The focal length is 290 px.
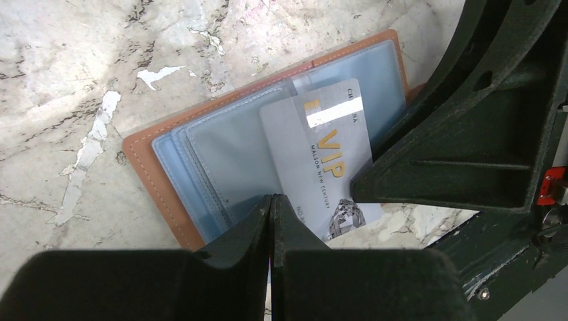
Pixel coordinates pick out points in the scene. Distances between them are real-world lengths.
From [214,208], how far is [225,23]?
8.9 cm

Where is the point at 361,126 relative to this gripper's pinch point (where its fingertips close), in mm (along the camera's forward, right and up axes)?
(8, 48, 39)

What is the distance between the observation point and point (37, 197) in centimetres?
12.2

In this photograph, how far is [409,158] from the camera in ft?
0.474

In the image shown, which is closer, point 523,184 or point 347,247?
point 523,184

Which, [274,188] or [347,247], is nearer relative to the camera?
[274,188]

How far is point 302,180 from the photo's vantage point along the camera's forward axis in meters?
0.155

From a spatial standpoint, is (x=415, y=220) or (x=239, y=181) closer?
(x=239, y=181)

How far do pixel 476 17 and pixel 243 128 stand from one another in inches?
4.92

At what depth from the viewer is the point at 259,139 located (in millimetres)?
143

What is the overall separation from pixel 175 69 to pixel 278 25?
2.23 inches

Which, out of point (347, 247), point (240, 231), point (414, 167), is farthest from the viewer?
point (347, 247)

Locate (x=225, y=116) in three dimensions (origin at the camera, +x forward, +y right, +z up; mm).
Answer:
(135, -29, 22)

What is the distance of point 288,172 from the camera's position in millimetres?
151

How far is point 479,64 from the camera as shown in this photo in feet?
0.412

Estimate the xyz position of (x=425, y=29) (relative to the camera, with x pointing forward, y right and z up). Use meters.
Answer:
(0.185, 0.089, 0.087)

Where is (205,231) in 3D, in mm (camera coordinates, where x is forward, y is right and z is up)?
(141, -39, -33)

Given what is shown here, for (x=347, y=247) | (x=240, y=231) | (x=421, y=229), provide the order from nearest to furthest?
1. (x=240, y=231)
2. (x=347, y=247)
3. (x=421, y=229)

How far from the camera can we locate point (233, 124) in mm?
137

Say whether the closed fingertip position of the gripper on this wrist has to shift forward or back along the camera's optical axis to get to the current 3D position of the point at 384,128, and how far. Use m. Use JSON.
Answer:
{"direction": "forward", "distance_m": 0.023}

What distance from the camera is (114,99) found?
4.97 inches

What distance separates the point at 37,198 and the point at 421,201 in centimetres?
17.8

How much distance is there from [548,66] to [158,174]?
0.554 feet

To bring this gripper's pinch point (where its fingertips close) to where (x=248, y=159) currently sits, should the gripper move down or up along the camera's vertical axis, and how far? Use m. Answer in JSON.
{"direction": "up", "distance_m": 0.021}

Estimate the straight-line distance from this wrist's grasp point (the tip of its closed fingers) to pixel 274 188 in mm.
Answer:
6

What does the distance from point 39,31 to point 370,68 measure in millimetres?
153

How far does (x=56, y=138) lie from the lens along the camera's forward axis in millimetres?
121
